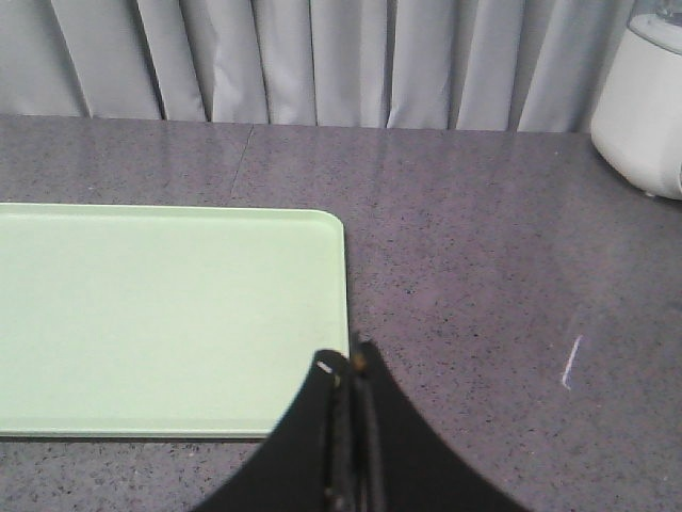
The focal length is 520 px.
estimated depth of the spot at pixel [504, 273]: 491 mm.
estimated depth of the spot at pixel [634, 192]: 624 mm.
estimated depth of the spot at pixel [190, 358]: 391 mm.
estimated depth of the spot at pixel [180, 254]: 490 mm.
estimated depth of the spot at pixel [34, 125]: 720 mm.
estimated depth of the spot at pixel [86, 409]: 354 mm.
